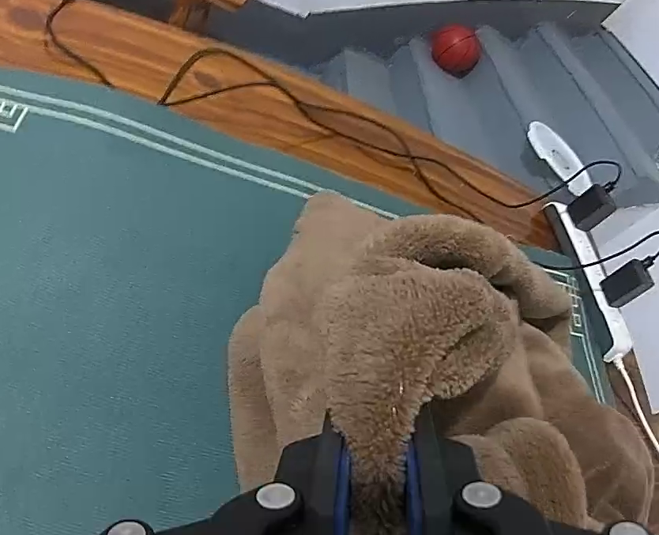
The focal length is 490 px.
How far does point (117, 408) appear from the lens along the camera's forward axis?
260 millimetres

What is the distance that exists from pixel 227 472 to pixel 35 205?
22.3 centimetres

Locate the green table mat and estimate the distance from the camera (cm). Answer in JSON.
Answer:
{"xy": [29, 340], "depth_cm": 25.2}

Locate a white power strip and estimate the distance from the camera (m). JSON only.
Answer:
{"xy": [592, 272], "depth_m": 0.599}

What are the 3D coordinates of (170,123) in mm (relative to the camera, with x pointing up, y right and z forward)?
(125, -141, 396)

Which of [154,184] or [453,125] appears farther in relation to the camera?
[453,125]

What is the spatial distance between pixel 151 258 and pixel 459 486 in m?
0.29

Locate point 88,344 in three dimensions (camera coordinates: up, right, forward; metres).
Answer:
(-0.047, -0.150, 0.271)

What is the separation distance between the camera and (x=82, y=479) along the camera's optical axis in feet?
0.74

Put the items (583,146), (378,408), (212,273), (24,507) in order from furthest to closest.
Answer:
1. (583,146)
2. (212,273)
3. (24,507)
4. (378,408)

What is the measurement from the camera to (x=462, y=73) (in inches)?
70.08

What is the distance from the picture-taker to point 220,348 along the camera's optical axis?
315 millimetres

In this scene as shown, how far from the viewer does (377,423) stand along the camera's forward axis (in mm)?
93

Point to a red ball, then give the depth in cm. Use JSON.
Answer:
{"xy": [453, 49], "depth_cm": 171.6}

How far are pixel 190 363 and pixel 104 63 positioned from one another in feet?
0.99

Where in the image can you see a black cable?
(275, 85)

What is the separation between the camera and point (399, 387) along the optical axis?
0.318 feet

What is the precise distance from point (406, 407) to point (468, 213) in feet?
1.62

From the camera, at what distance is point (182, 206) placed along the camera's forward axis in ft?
1.19

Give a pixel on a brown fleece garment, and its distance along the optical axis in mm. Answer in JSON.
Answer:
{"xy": [424, 340], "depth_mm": 104}

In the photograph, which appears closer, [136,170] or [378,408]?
[378,408]

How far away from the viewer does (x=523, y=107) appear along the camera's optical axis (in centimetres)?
153.0
